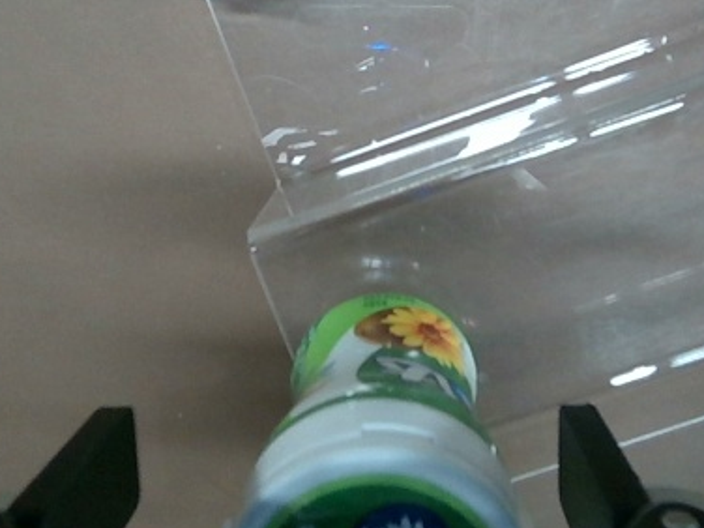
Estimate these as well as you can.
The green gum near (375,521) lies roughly 1.4 in from the fingertips.
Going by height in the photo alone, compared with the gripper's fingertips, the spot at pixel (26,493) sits lower.
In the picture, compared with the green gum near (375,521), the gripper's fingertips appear higher.
